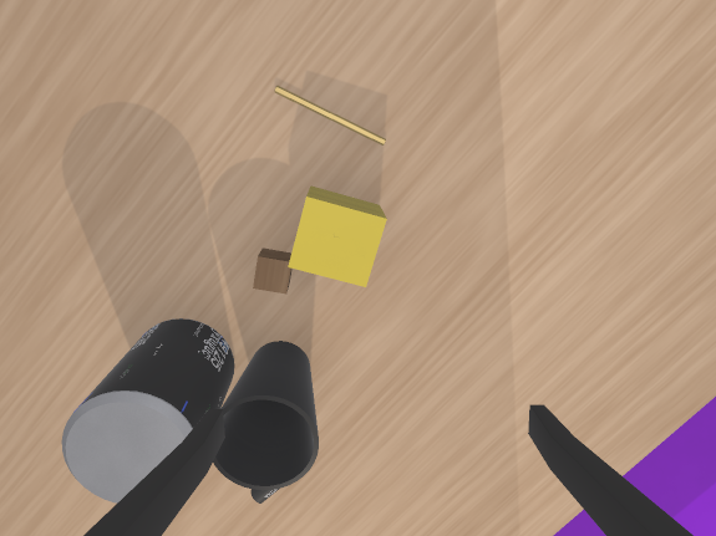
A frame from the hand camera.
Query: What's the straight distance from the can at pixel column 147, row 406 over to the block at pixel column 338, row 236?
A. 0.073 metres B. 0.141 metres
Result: B. 0.141 metres
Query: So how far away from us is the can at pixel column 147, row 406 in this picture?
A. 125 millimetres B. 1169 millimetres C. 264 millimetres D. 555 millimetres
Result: C. 264 millimetres
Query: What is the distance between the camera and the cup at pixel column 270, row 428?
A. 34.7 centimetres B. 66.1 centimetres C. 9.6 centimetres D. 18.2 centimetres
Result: A. 34.7 centimetres
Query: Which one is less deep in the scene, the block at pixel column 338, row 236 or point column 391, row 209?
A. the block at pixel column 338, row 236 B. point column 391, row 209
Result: A. the block at pixel column 338, row 236
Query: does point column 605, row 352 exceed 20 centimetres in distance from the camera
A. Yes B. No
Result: A. Yes
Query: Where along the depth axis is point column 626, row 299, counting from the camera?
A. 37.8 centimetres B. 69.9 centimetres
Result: A. 37.8 centimetres
